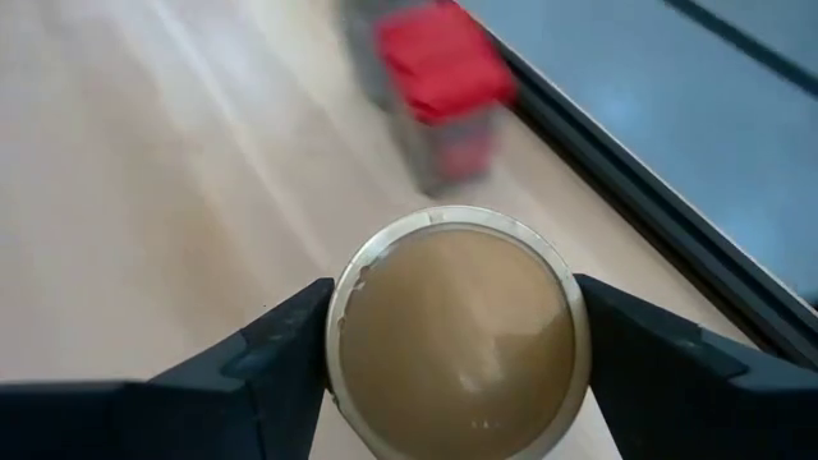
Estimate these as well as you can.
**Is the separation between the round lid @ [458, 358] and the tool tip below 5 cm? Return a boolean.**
true

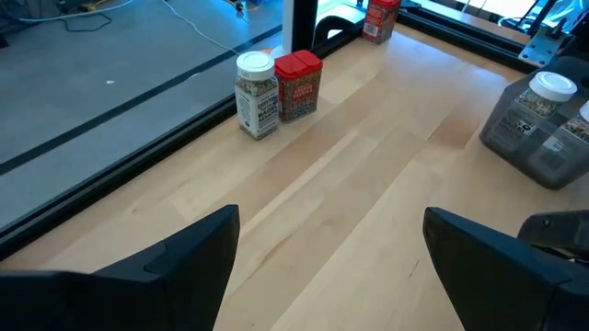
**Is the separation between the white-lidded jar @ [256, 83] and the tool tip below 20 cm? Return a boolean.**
false

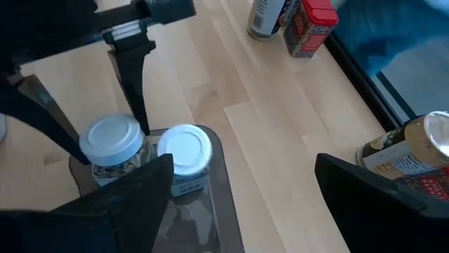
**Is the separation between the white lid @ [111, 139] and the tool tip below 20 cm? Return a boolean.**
true

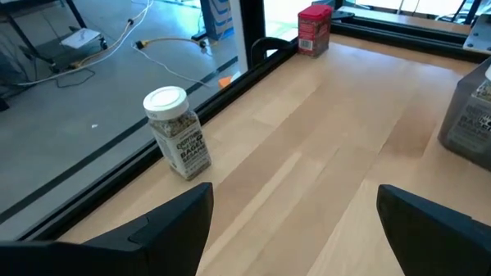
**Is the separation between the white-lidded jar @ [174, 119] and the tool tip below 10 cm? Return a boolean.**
false

